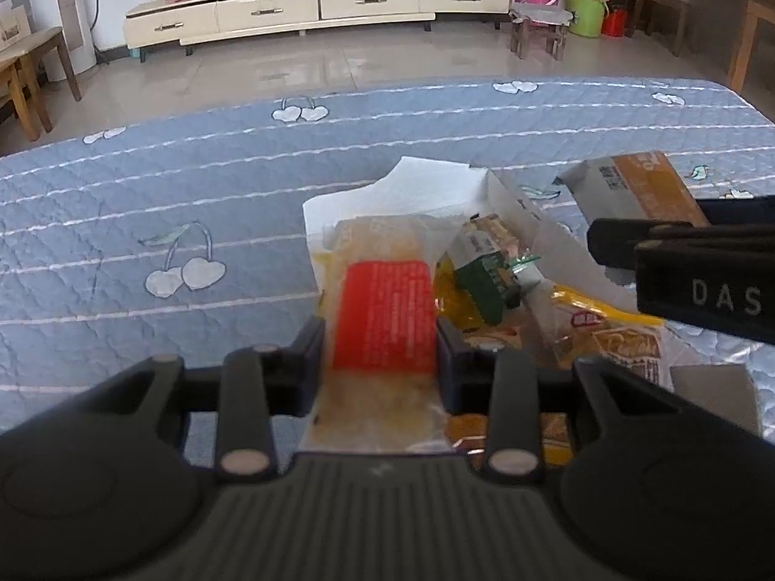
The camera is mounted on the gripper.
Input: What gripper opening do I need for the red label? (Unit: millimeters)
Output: About 30 mm.
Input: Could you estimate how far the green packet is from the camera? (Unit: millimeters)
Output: About 238 mm.
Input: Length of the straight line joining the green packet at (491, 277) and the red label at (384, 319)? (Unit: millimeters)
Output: About 118 mm.
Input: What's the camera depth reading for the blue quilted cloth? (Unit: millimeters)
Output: About 364 mm.
